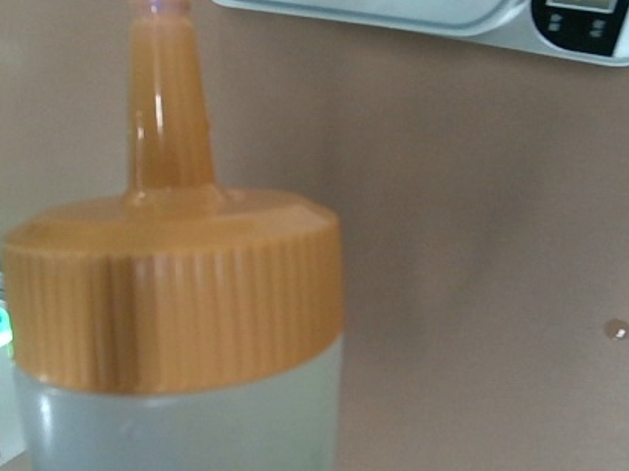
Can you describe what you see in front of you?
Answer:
A squeeze bottle with a ribbed orange cap, a tapered nozzle and a translucent body fills the left side of the view, close to the camera. Behind it is a plain brownish surface, with part of a pale device with a black control panel at the top right. A small shiny spot sits on the surface near the right edge.
how far away is the sauce bottle at pixel column 175, row 394 from the surface at column 95, row 357
[mm]
Answer:
I'd say 11 mm.
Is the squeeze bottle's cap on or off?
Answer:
On
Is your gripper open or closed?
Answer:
I can't tell, because no gripper fingers are clearly visible in this view.
Depth ordering question: the sauce bottle at pixel column 175, row 394 in front of the surface at column 510, row 8 relative to the camera? Yes or no?
Answer:
yes
